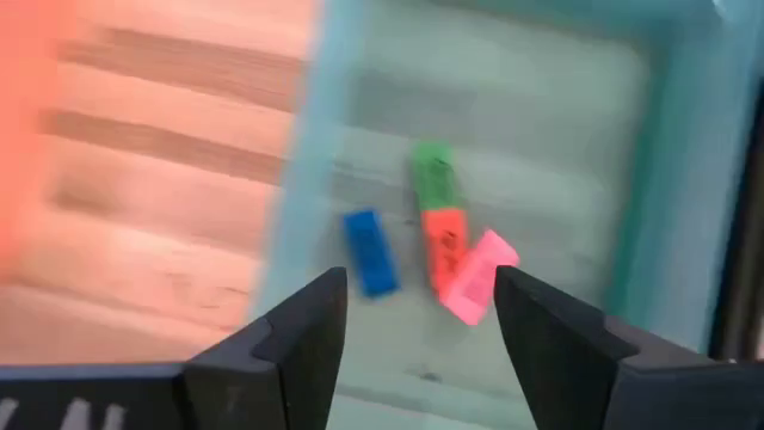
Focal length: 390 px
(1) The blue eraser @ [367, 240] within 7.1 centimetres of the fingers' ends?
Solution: no
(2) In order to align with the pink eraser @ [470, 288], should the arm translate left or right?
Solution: right
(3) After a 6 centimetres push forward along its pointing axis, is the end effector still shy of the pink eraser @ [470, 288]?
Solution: yes
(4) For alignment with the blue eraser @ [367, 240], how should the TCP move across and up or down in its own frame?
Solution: 2.4 centimetres left; 3.3 centimetres down
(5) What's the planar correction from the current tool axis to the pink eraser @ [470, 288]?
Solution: 3.4 centimetres right; 5.7 centimetres down
